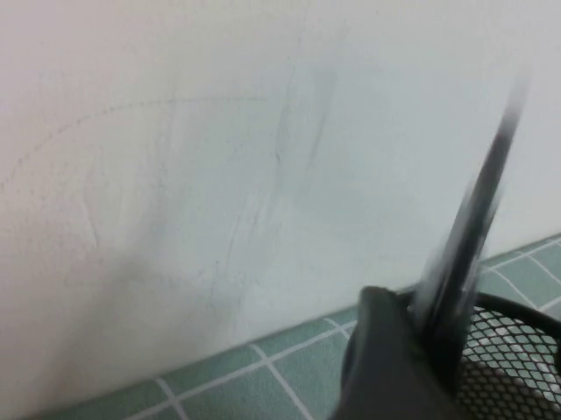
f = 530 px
[request] Camera-to-point at <66, 112> range? Measure in millimeters. Reply in plain English.
[reply] The estimated depth of the point at <66, 112> from the camera is 184 millimetres.
[request] Which is the far one, the point at <279, 262> or the point at <207, 91>? Reply in plain English.
[reply] Comparing the point at <279, 262> with the point at <207, 91>, the object at greater depth is the point at <279, 262>.
[request] i need the depth for the point at <200, 59>
Measure in millimeters. Reply in plain English.
[reply] The range from the camera to the point at <200, 59> is 206 millimetres.
[request] Find the distance between the point at <416, 385> and the camera. Measure in millimeters. Reply in plain English.
[reply] The point at <416, 385> lies at roughly 73 millimetres from the camera.
[request] What's the distance to the point at <22, 89> from the camera position? Measure in millimeters. Reply in plain English.
[reply] As far as I can tell, the point at <22, 89> is 172 millimetres from the camera.
[request] Estimate the distance that separates the point at <66, 112> and the point at <200, 59>. Measure in millimeters. Reply in plain English.
[reply] The distance from the point at <66, 112> to the point at <200, 59> is 54 millimetres.
[request] Guess how far the point at <91, 120> is from the lens. Measure in millimeters. Reply in plain English.
[reply] In camera coordinates, the point at <91, 120> has a depth of 190 millimetres.
[request] Now find how far the point at <207, 91> is from the point at <22, 89>. Measure in millimeters. Reply in plain English.
[reply] The estimated distance from the point at <207, 91> to the point at <22, 89> is 70 millimetres.
